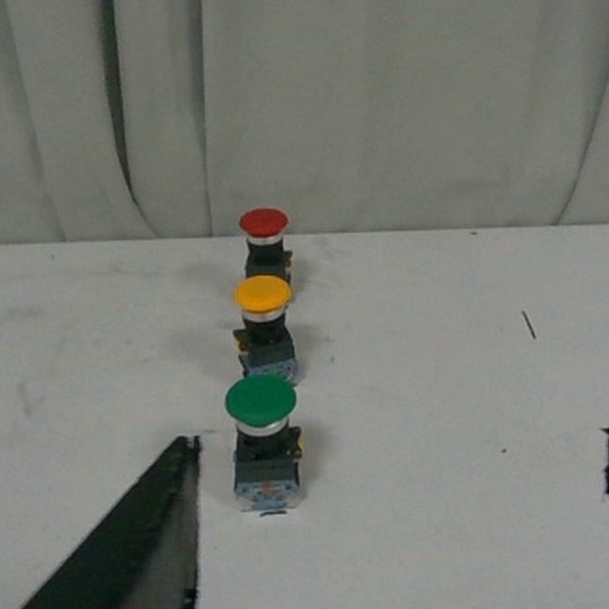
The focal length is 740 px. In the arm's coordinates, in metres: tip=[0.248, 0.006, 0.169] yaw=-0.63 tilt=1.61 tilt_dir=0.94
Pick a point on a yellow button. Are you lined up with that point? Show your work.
Yellow button: pixel (265, 326)
Where the gripper would land, going straight down: below the picture
Gap right in the picture ≈ -0.047 m
Gap up in the picture ≈ 0.339 m
Picture right, in the arm's axes = (cos(yaw), sin(yaw)) = (cos(-0.63), sin(-0.63)) = (0.808, -0.589)
Picture up, in the arm's axes = (-sin(yaw), cos(yaw)) = (0.589, 0.808)
Move = gap right * picture right + gap up * picture up = -0.047 * (0.808, -0.589) + 0.339 * (0.589, 0.808) = (0.162, 0.302) m
New position = tip + move = (0.248, 0.006) + (0.162, 0.302) = (0.410, 0.308) m
Length of the move = sqrt(0.162^2 + 0.302^2) = 0.343 m
Lined up (within 0.02 m)? 0.343 >= 0.02, so no
